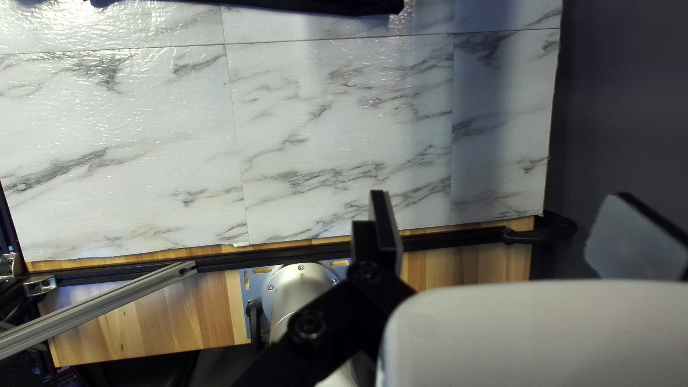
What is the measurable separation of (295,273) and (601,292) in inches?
19.14

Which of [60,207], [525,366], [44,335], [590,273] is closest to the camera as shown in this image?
[525,366]

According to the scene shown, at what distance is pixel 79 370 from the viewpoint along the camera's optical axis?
62.4cm

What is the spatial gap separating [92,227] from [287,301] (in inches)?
11.47

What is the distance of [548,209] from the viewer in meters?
0.625

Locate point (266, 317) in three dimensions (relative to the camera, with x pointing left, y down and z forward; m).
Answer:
(0.102, 0.187, 0.580)

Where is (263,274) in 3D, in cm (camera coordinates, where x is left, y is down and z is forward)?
(10.5, 11.9, 57.2)

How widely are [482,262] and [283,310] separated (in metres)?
0.337

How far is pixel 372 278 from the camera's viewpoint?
103 mm

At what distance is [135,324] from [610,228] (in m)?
0.617

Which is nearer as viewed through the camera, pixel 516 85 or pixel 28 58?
pixel 28 58

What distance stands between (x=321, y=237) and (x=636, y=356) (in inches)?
20.01

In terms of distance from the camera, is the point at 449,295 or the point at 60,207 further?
the point at 60,207

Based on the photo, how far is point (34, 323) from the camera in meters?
0.407

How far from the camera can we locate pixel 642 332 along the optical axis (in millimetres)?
68

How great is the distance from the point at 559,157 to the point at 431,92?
0.247 m

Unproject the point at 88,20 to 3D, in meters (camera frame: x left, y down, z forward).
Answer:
(0.297, -0.213, 0.458)

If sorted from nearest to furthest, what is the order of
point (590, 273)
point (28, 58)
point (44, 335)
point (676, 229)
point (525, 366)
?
point (525, 366)
point (676, 229)
point (44, 335)
point (28, 58)
point (590, 273)

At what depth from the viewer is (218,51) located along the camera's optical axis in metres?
0.484

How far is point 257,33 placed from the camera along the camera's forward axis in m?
0.484

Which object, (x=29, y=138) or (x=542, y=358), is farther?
(x=29, y=138)

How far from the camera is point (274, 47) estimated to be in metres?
0.491

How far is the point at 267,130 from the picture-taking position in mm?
517
